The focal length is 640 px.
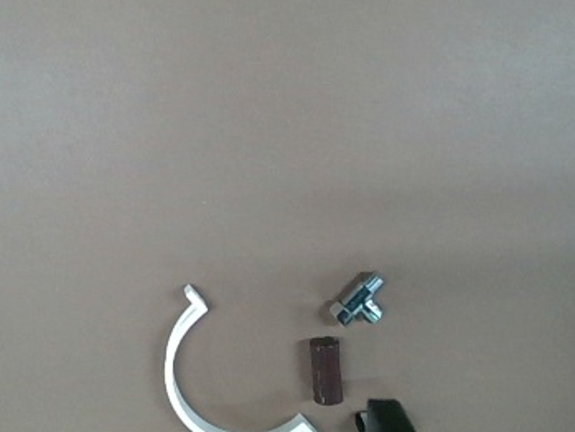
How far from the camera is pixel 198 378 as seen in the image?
0.643 meters

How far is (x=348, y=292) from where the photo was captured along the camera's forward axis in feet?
2.150

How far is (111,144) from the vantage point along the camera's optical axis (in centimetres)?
60.4

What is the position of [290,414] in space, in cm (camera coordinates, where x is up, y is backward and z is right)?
(-20.2, -66.2, 0.2)

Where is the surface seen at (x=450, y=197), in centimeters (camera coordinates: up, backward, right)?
(2.0, -66.0, 16.1)

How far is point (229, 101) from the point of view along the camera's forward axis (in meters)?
0.617

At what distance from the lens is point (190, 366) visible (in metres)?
0.641

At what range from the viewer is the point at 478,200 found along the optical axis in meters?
0.664

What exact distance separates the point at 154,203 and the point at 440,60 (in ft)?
1.034

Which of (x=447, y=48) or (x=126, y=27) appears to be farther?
(x=447, y=48)

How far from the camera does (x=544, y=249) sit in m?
0.681

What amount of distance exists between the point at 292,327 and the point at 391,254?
0.123 metres

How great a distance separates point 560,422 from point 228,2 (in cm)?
55.1

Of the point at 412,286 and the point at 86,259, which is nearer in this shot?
the point at 86,259

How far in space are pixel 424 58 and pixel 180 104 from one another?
0.244 meters

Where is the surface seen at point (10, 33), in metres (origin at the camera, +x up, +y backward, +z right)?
(0.174, -0.578, -0.264)

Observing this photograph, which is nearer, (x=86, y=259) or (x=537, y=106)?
(x=86, y=259)

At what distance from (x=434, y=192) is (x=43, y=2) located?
0.424 meters

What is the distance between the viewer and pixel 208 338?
0.640m

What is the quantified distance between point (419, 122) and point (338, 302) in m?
0.196

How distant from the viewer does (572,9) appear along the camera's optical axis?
2.151 ft
